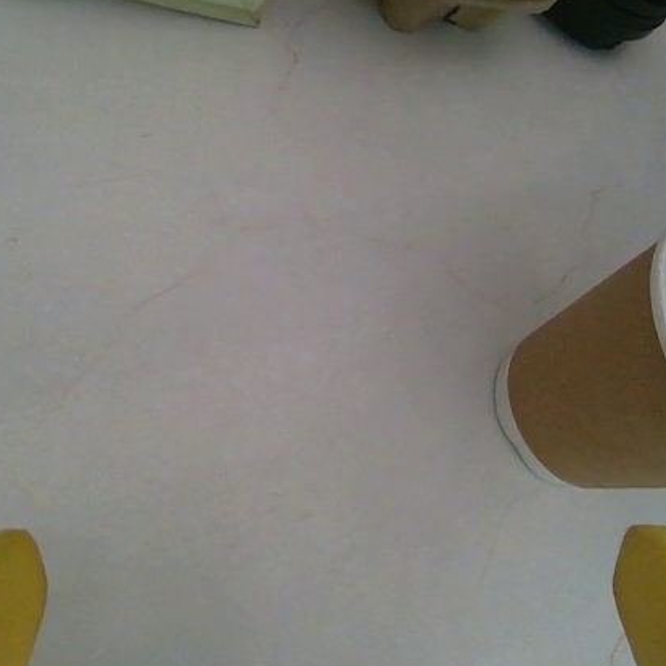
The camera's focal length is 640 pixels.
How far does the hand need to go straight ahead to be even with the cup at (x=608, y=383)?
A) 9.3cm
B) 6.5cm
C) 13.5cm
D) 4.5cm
A

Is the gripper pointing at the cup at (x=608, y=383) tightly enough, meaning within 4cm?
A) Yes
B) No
B

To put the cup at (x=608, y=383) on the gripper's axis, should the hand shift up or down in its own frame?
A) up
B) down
B

